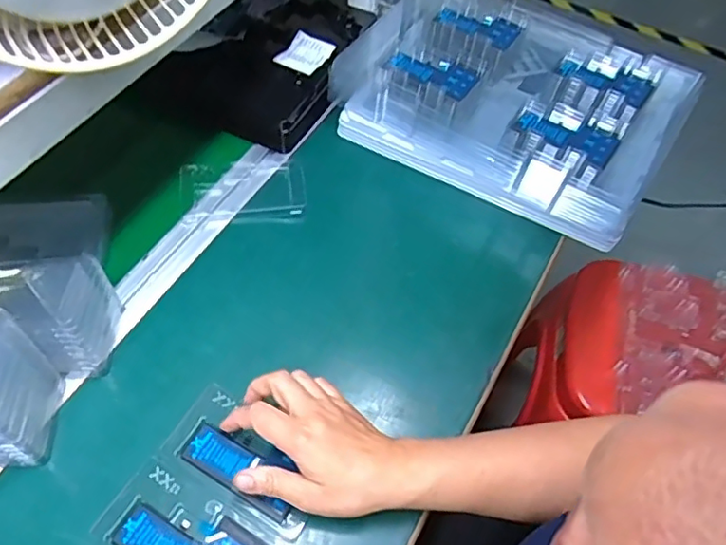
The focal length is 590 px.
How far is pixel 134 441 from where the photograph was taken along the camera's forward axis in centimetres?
45.4

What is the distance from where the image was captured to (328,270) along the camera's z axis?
58.1cm

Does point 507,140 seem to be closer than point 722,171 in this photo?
Yes

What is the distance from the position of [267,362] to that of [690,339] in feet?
2.08

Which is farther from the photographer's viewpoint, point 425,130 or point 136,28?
point 425,130

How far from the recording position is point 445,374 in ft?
1.75

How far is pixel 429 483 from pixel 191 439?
190 mm

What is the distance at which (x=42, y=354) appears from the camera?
1.463ft

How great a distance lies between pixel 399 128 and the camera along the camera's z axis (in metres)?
0.64

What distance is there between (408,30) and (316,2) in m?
0.12

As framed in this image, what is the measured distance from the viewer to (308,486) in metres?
0.41

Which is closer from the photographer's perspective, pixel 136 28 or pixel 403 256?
pixel 136 28

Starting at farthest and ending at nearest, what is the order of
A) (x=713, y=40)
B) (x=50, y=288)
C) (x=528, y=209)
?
(x=713, y=40), (x=528, y=209), (x=50, y=288)

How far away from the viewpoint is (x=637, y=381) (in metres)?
0.79

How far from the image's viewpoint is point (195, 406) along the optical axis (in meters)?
0.48

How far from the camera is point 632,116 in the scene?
60.6cm

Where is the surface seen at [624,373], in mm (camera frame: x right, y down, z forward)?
(347, 136, 805)

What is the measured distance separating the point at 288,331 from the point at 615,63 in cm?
46.0

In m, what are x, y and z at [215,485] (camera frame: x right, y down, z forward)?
(-0.114, 0.165, 0.443)

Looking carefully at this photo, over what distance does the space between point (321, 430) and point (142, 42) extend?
0.951ft

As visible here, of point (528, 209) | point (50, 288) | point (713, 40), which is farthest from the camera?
point (713, 40)

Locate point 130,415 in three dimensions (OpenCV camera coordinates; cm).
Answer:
(-19.2, 11.8, 47.0)

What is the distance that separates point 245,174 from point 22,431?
1.093 ft
